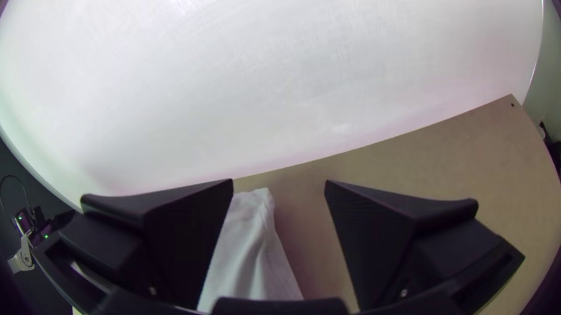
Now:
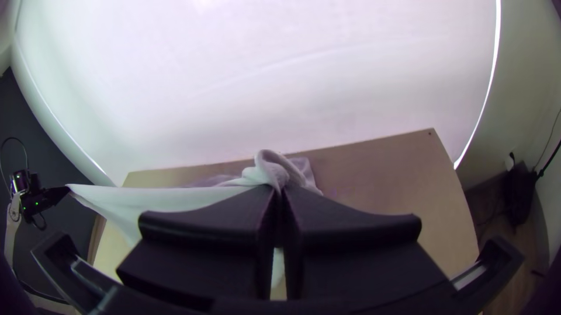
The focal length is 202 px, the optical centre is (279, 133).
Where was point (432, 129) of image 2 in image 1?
[511, 97]
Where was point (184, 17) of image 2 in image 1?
out of view
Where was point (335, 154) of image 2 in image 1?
[360, 167]
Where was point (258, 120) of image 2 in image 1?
[179, 112]
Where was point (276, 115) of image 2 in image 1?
[210, 94]
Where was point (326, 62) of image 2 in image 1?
out of view
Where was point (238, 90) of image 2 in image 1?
[123, 55]
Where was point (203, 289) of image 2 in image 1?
on the gripper
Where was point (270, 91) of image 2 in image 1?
[179, 38]
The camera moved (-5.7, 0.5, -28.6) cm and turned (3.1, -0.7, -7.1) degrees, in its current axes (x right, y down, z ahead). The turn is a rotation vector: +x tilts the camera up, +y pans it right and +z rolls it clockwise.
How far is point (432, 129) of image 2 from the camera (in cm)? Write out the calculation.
Match in image 1: (511, 97)
Lens distortion: too large to triangulate
Estimated depth ~ 40.9 cm
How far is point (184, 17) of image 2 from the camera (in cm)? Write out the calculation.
Match in image 1: out of view, so can't triangulate
Estimated depth ~ 32.6 cm
